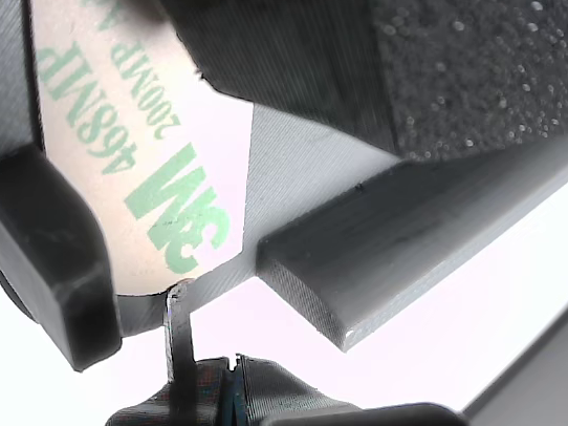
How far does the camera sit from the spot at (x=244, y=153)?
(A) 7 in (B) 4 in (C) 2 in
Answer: (B) 4 in
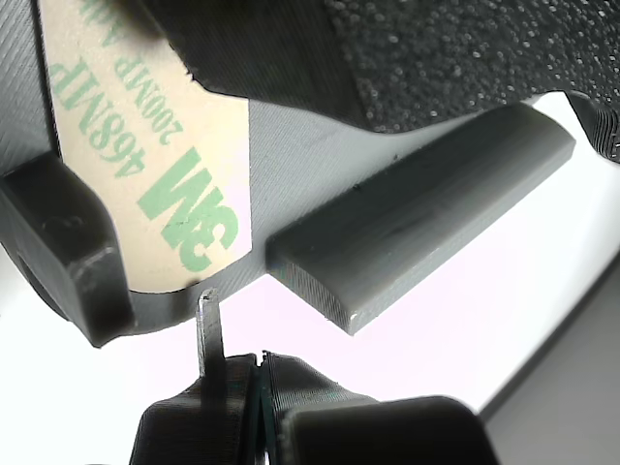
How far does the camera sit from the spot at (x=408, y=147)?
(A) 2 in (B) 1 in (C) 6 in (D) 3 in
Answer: (C) 6 in
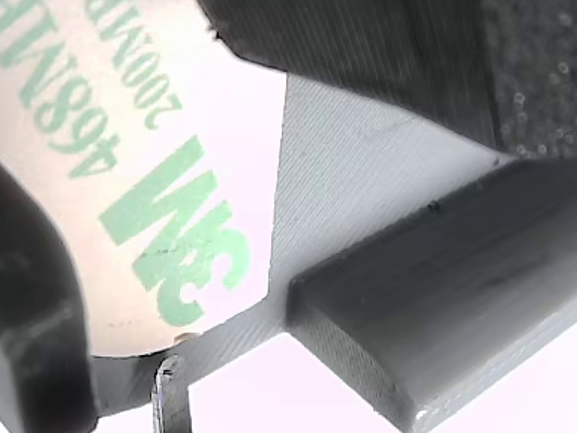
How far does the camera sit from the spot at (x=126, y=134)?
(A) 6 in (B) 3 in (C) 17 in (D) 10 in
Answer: (B) 3 in
